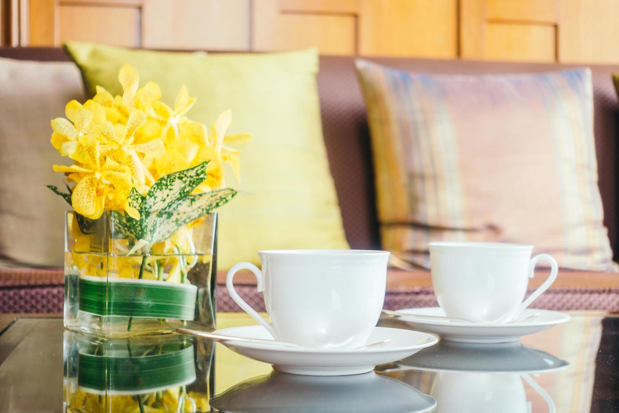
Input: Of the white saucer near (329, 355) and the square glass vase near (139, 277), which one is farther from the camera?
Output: The square glass vase.
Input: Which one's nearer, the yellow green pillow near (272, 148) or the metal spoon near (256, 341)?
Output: The metal spoon.
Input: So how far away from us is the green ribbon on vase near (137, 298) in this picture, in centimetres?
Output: 79.6 centimetres.
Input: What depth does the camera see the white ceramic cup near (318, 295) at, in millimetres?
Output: 704 millimetres.
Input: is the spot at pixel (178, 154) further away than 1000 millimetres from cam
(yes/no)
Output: No.
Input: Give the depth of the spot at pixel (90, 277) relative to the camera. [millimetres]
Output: 810 millimetres.
